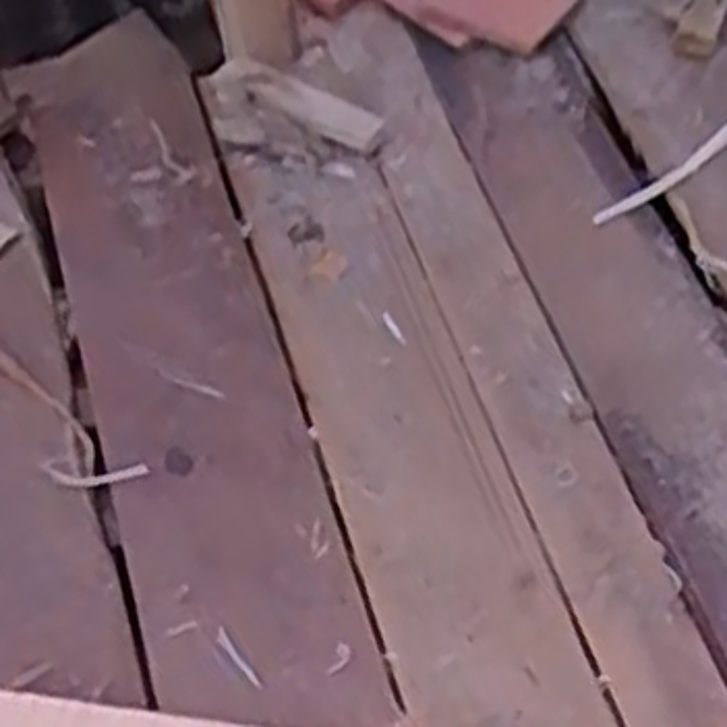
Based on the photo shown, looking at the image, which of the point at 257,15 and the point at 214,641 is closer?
the point at 214,641

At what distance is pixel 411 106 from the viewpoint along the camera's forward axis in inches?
35.69

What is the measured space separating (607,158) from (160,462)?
1.078ft

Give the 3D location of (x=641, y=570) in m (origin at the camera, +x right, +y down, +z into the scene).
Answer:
(0.136, 0.101, 0.682)

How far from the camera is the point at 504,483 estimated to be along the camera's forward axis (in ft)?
2.370

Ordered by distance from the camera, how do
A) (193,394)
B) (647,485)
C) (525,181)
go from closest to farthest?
1. (647,485)
2. (193,394)
3. (525,181)

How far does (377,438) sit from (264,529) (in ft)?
0.258

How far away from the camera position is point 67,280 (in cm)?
85.0

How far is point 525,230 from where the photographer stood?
831 mm

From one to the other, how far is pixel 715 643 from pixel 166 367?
33.5 centimetres

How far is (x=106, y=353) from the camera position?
2.650 feet

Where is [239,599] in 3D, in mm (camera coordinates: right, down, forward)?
(-61, 115, 689)

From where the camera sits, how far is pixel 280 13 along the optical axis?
36.80 inches

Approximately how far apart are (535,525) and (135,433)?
0.725 ft

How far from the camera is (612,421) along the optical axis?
0.736 m

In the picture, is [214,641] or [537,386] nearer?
[214,641]

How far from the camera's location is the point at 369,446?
74.0cm

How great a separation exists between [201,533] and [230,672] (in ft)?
0.276

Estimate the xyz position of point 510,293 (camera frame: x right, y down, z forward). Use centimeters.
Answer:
(8.3, -4.0, 80.1)

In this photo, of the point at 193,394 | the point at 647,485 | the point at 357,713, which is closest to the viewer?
the point at 357,713

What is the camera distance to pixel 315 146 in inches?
34.84

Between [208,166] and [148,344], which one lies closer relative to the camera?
[148,344]

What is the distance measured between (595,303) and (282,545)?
8.89 inches
